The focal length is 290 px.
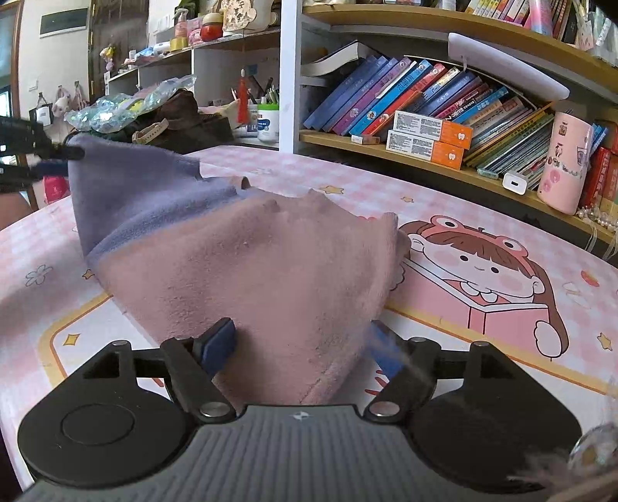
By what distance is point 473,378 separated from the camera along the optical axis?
2.43 inches

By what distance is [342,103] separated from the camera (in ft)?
1.83

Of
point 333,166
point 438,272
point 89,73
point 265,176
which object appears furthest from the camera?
point 89,73

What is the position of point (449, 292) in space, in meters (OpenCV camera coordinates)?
(0.127, 0.029, 0.219)

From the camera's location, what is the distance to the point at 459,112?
1.397 ft

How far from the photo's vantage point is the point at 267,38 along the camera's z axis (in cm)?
60.0

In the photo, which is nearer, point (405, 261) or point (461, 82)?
point (405, 261)

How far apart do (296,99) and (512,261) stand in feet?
1.61

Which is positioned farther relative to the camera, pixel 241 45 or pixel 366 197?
pixel 241 45

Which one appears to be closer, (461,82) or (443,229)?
(443,229)

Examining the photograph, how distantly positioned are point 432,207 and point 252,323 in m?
0.34

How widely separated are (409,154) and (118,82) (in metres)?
1.40

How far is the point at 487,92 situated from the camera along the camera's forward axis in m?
0.38

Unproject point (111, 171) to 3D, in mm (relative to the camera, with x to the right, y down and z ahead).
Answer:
(-168, -77, 209)

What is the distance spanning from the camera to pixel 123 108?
1.867 feet

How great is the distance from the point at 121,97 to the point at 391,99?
0.73m

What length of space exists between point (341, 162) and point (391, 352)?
0.54 metres

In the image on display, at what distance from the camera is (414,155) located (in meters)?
0.47

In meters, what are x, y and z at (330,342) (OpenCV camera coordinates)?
(0.013, 0.038, 0.124)

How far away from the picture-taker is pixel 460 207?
38.7 centimetres

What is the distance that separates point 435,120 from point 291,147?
0.987 feet

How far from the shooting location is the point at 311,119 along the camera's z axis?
2.009 feet

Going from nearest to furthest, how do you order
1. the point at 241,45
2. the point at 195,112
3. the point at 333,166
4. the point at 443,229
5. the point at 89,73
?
1. the point at 443,229
2. the point at 333,166
3. the point at 195,112
4. the point at 241,45
5. the point at 89,73
